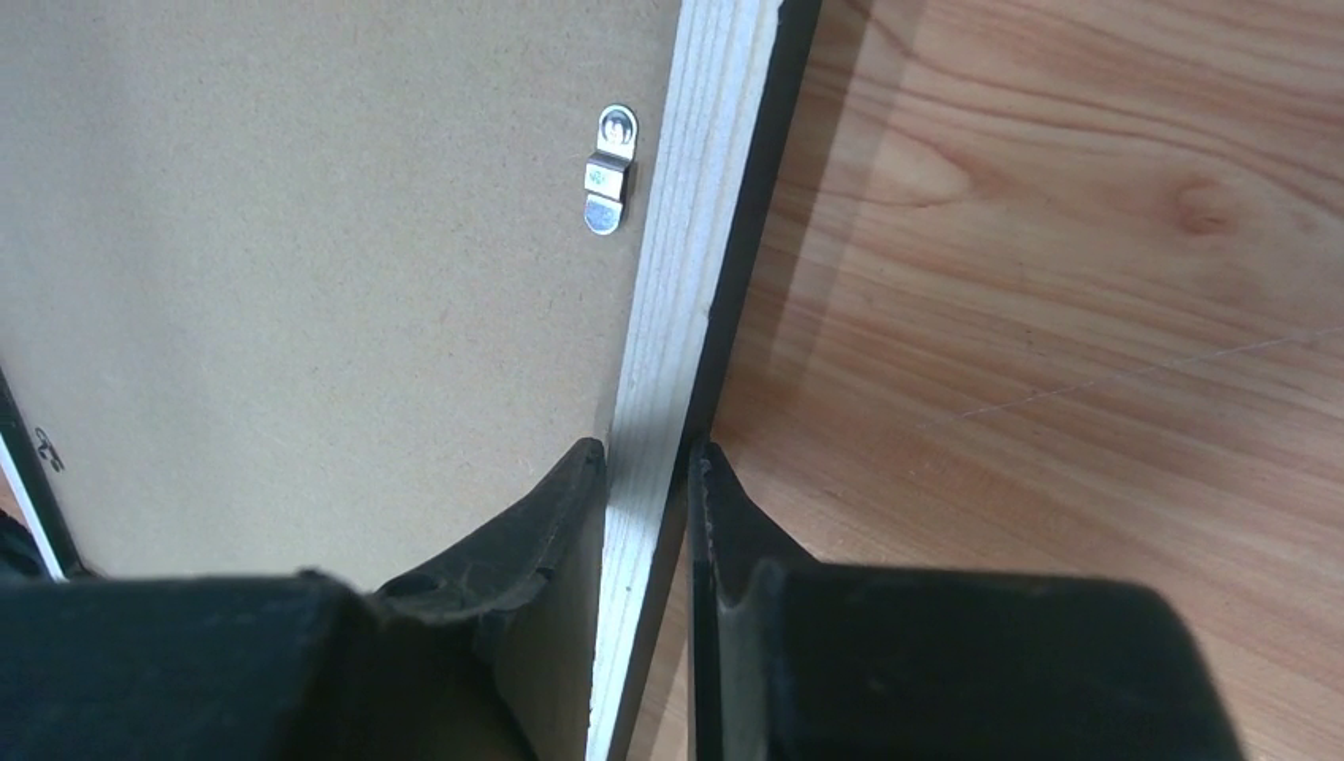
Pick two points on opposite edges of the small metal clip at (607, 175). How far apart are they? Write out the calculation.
Actual size ≈ 2.5 cm
Endpoints: (598, 234), (618, 105)
Size in pixels = √((618 - 598)² + (234 - 105)²) = 131 px
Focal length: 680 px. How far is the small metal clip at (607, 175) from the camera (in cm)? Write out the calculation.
Distance = focal length × actual size / size in pixels = 680 × 2.5 / 131 = 13.0 cm
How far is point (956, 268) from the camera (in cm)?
11.6
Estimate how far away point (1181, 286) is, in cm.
10.2
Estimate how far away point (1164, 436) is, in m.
0.112
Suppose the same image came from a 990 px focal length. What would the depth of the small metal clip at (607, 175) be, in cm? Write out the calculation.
Distance = focal length × actual size / size in pixels = 990 × 2.5 / 131 = 18.9 cm
